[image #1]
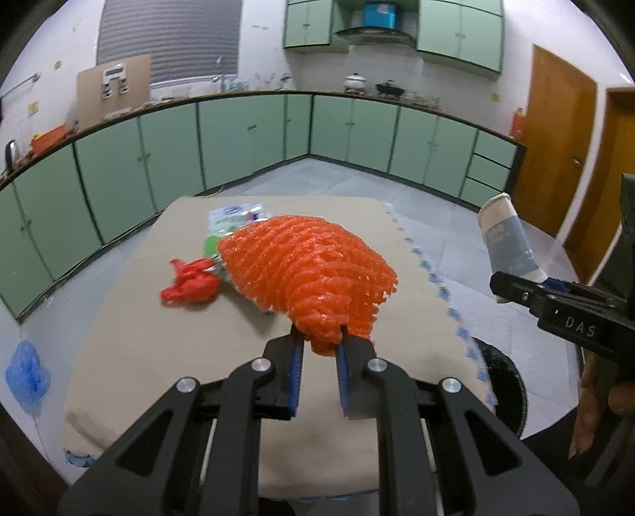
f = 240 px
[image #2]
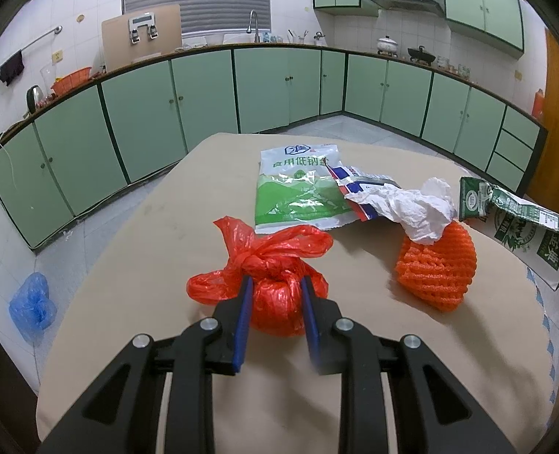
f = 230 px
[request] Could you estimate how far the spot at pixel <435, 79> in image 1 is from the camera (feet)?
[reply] around 5.9 ft
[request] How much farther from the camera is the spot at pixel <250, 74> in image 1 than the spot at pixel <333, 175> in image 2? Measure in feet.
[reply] 5.6 ft
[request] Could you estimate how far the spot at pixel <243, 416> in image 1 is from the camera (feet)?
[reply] around 0.2 ft
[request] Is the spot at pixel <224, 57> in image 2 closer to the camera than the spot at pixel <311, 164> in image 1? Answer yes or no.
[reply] yes
